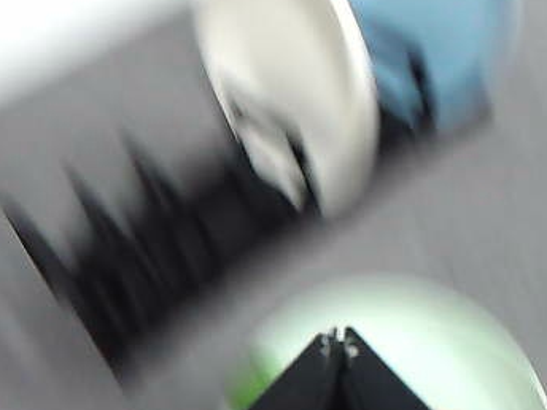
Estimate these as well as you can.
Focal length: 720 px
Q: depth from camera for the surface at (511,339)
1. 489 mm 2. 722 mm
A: 1
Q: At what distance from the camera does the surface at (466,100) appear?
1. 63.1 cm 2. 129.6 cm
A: 1
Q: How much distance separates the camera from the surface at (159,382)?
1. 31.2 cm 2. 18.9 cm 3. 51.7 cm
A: 3
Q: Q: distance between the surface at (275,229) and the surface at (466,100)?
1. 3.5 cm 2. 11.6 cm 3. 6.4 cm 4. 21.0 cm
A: 4
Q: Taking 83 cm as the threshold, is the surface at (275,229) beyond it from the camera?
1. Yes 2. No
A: 2
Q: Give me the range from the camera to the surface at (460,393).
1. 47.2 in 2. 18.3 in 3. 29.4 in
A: 2
